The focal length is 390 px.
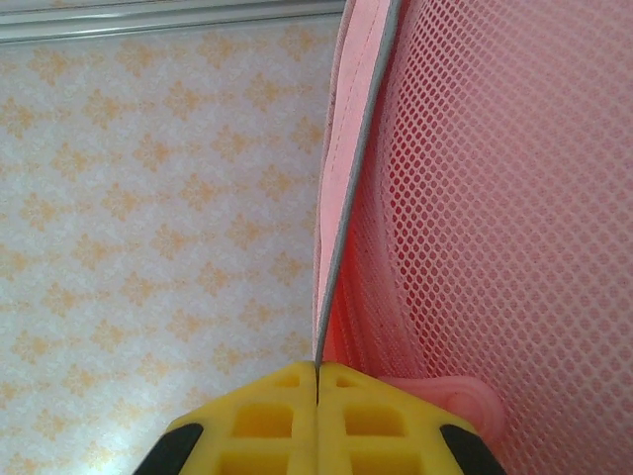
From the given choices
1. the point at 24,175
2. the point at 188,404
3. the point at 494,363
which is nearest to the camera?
the point at 494,363

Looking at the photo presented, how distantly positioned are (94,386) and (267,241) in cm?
38.1

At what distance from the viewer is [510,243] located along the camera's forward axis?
93mm

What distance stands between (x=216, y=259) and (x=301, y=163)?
0.21 meters

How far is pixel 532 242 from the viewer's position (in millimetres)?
91

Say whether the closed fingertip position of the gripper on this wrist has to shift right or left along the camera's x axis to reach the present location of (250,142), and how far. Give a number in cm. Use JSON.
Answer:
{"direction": "left", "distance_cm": 11.1}

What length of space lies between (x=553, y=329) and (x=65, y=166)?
68.0 cm

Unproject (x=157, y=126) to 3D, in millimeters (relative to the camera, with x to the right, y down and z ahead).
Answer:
(-251, -166, 593)

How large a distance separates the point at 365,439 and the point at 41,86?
0.70 meters

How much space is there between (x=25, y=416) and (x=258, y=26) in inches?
29.09

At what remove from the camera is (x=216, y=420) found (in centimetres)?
6.5

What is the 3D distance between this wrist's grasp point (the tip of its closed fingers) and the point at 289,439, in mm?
34

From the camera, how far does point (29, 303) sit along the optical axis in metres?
0.61

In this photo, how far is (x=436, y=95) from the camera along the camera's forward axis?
10.7 centimetres

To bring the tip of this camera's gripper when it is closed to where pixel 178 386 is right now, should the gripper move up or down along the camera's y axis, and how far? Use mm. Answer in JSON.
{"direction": "down", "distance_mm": 227}

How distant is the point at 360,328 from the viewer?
12.3cm

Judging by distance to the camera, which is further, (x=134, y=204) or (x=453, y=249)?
(x=134, y=204)

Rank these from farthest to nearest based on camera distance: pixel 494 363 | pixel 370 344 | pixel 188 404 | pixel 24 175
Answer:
1. pixel 188 404
2. pixel 24 175
3. pixel 370 344
4. pixel 494 363

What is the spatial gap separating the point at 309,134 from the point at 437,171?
53.7 cm

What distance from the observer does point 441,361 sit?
10.5 centimetres

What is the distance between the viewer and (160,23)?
55.2cm

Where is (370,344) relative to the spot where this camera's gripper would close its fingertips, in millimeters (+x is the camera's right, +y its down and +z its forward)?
(15, -1, 27)

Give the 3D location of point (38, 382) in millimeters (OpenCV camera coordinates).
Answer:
(-467, 245, 633)

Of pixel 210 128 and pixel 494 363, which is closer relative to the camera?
pixel 494 363

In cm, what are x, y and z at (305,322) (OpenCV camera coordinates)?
(-2.7, 15.2, 66.9)

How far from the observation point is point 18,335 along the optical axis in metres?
0.62

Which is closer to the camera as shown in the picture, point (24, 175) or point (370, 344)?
point (370, 344)
